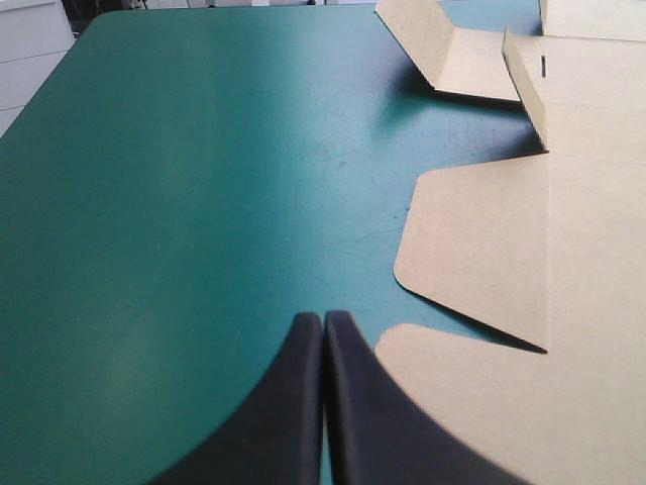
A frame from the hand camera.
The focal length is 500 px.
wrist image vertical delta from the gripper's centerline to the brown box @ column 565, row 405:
11.8 centimeters down
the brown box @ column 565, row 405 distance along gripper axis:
11.4 centimeters
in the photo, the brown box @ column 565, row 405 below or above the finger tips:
below
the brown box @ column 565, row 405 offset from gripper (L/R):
13.1 centimeters right
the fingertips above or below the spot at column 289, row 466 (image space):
above
